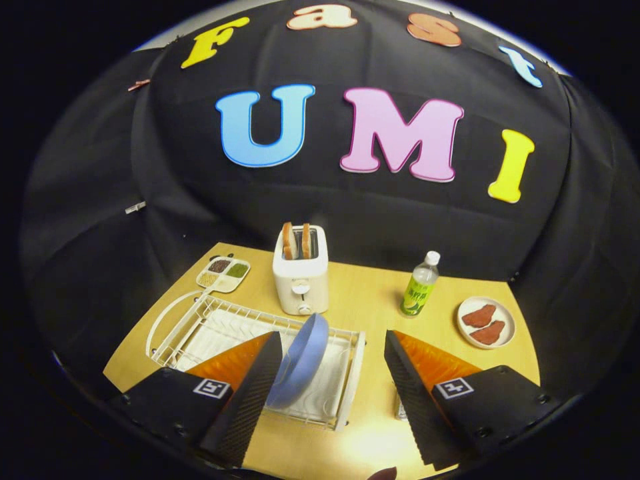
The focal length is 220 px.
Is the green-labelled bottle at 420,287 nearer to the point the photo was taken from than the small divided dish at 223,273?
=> Yes
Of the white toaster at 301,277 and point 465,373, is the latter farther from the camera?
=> No
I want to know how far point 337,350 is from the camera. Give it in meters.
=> Point 337,350 sits about 0.415 meters away.
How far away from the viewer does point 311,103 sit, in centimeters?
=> Roughly 53.4 centimeters from the viewpoint.
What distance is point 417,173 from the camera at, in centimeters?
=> Approximately 60.0 centimeters.
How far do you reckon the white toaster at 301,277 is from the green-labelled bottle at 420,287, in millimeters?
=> It comes to 270 millimeters.
